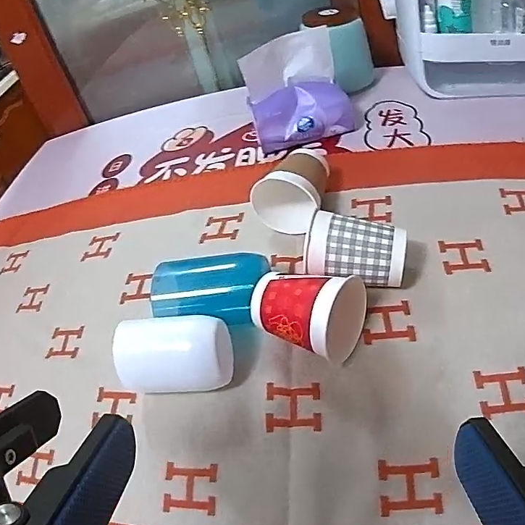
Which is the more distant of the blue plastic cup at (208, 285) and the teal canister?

The teal canister

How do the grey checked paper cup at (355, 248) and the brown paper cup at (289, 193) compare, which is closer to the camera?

The grey checked paper cup

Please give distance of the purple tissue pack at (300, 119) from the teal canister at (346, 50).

0.160 meters

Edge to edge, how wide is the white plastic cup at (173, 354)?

0.065 meters

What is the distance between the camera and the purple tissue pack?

0.566 meters

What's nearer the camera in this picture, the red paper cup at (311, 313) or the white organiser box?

The red paper cup

